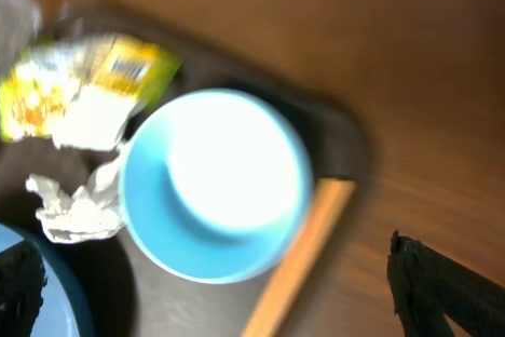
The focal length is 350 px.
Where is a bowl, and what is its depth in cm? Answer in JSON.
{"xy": [215, 180], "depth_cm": 26.3}
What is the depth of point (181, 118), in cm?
25.1
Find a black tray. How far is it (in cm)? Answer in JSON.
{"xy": [148, 304], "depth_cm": 27.4}
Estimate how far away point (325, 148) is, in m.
0.251
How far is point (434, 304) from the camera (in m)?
0.071
